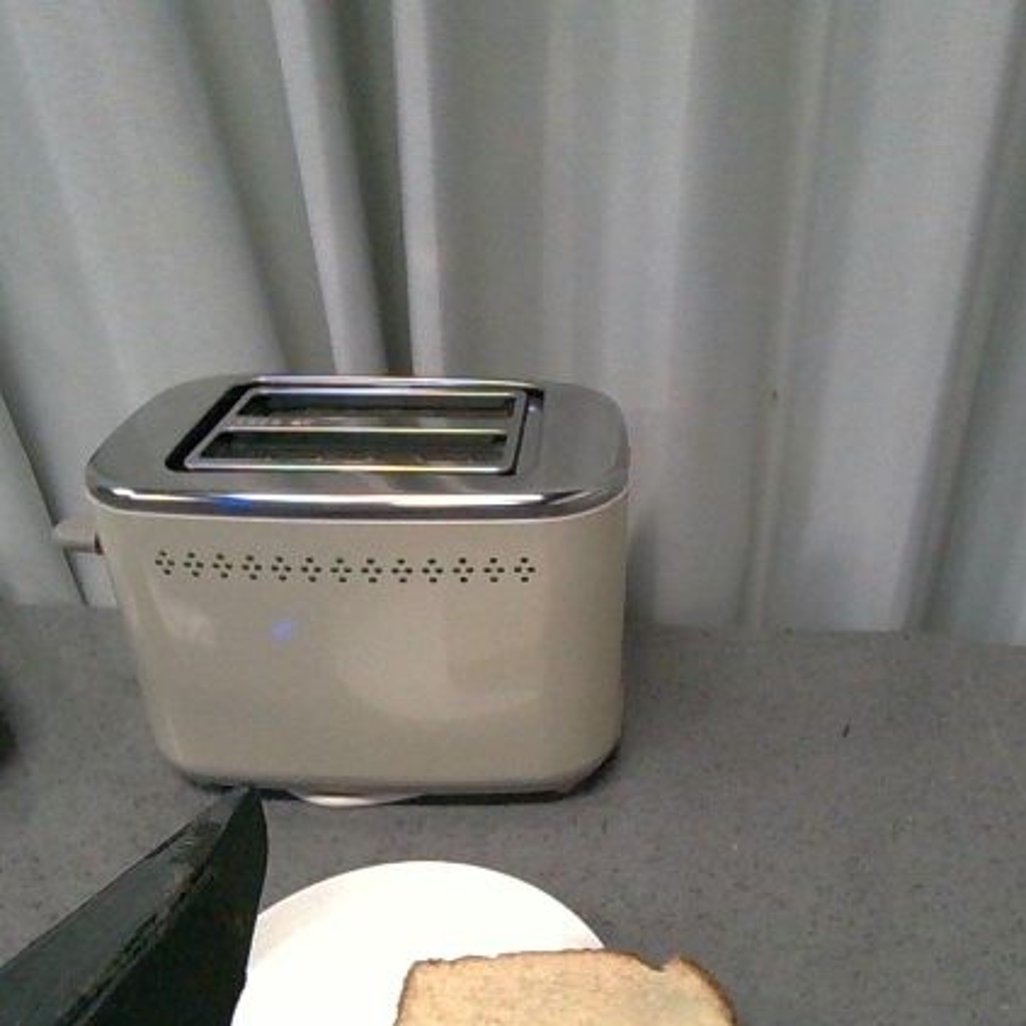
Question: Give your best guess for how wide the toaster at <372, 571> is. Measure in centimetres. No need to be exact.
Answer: 24 cm.

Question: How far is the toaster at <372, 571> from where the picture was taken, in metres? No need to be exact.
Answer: 0.43 m.

